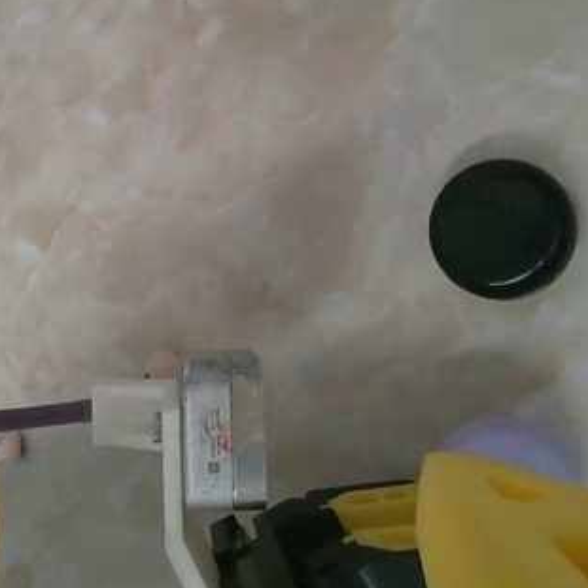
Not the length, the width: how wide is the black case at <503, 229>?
0.048 meters
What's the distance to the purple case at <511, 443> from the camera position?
0.241 meters
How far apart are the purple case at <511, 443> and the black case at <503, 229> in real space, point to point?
0.070 meters
